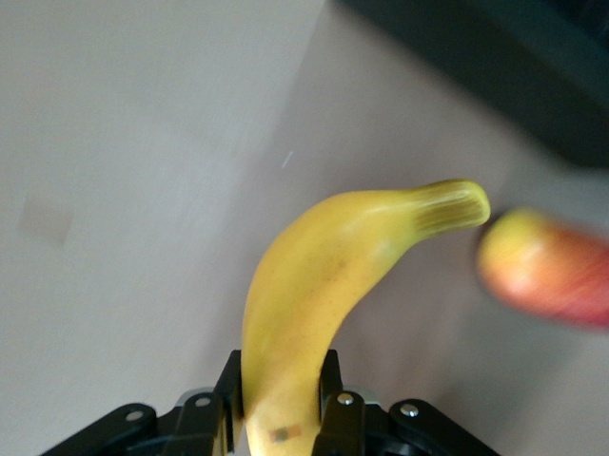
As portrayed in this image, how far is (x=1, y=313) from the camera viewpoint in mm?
236

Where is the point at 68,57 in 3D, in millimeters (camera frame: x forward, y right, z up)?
(222, -145, 106)

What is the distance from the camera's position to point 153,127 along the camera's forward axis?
0.232m

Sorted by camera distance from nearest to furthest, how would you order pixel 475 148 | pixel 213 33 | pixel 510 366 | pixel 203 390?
pixel 203 390 < pixel 213 33 < pixel 475 148 < pixel 510 366

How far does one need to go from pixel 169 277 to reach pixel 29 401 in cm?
12.6

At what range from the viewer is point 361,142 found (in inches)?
9.73

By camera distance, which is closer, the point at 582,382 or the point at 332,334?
the point at 332,334

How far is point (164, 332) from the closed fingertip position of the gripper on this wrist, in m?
0.121

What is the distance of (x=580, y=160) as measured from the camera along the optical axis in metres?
0.238

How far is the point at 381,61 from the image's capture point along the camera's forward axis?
242mm

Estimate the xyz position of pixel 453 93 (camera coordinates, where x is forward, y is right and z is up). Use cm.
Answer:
(25.0, 9.9, 9.5)

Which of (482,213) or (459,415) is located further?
(459,415)

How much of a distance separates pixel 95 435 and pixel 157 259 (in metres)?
0.154

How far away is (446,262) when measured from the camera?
0.867 ft

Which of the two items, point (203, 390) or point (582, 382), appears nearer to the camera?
point (203, 390)

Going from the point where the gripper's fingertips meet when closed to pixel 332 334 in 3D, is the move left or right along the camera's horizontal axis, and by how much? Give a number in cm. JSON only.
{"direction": "right", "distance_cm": 2.0}

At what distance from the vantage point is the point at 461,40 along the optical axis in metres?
0.193

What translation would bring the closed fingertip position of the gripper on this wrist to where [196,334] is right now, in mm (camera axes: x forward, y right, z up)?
(87, -65, -8)

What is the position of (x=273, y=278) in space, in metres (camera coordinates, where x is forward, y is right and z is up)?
(0.139, -0.013, -0.018)

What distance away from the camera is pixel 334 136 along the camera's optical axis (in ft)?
0.803

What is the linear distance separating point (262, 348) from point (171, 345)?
0.470 feet

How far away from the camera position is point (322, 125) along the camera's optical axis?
243 millimetres

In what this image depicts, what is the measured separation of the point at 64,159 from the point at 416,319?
10.18 inches

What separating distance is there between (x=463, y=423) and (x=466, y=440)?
224 mm

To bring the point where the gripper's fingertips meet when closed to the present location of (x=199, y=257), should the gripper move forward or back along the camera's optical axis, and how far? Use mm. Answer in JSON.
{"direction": "forward", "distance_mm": 81}

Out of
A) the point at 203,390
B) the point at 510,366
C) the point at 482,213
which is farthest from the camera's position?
the point at 510,366

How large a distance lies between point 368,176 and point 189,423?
0.619 ft
